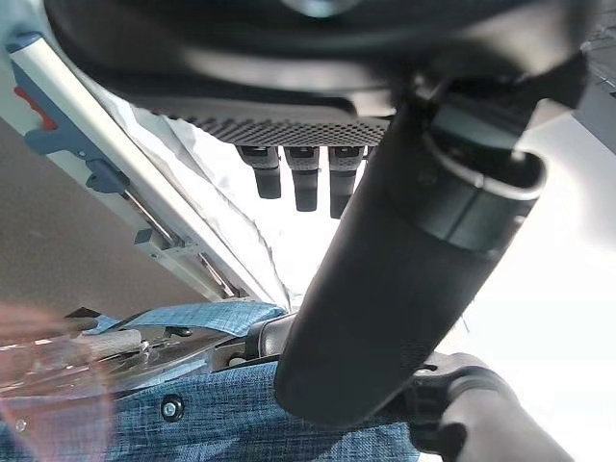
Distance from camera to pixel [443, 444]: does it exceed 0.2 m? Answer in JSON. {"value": false}
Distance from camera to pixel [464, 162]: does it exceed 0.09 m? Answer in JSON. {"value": false}
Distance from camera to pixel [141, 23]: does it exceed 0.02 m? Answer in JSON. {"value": true}
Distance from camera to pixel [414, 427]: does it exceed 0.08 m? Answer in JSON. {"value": true}
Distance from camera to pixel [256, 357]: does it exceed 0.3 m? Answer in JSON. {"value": false}
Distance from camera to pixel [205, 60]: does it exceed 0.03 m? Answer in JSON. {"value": true}
